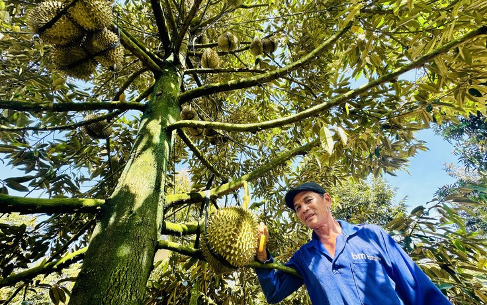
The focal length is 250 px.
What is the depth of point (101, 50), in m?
1.62
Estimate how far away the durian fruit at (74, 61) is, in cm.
163.8
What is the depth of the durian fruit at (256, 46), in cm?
268.8
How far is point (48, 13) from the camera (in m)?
1.46
